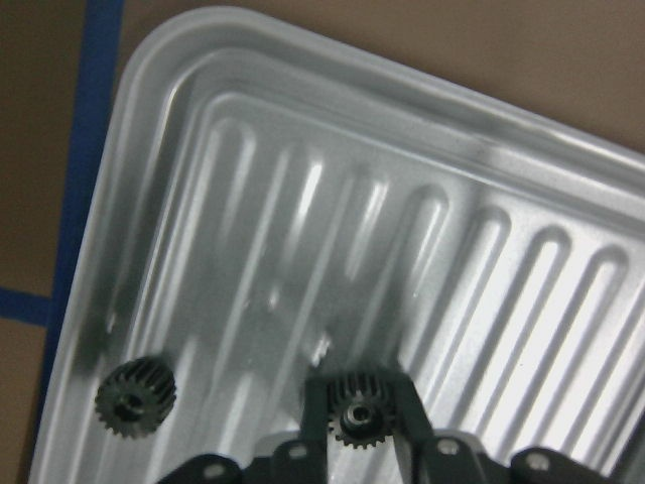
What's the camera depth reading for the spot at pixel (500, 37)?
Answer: roughly 5.3 inches
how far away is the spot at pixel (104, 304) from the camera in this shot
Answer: roughly 5.7 inches
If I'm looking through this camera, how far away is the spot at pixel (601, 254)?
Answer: roughly 5.9 inches
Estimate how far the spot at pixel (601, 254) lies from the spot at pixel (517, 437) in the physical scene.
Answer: roughly 2.7 inches
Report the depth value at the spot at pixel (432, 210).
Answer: roughly 5.7 inches
